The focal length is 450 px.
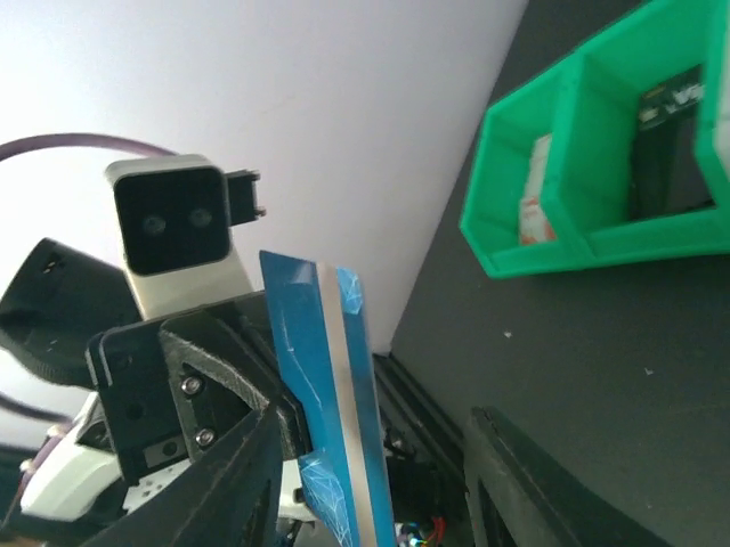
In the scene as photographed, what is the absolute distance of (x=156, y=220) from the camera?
175 millimetres

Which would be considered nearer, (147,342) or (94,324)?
(147,342)

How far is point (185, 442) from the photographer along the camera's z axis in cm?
19.1

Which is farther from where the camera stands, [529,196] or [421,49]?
[421,49]

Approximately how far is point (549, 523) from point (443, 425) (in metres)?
0.494

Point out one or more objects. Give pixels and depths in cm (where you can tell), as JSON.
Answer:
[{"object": "red-and-white card", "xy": [534, 211]}, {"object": "black card", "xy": [664, 123], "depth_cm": 35.3}]

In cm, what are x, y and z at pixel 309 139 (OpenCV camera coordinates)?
(-7.6, -20.4, 67.2)

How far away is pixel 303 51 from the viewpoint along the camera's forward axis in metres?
0.643

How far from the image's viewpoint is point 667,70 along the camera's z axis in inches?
14.07

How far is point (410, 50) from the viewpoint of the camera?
0.681 meters

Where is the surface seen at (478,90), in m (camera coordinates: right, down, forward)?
(0.192, -0.299, 0.721)

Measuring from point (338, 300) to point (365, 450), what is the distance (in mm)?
35

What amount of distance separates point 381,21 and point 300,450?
68.7cm

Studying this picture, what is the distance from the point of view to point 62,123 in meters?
0.581

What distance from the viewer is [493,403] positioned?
1.490 feet

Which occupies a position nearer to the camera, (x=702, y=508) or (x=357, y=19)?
(x=702, y=508)

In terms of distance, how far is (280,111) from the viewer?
0.652 m

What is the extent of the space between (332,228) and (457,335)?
0.274 meters
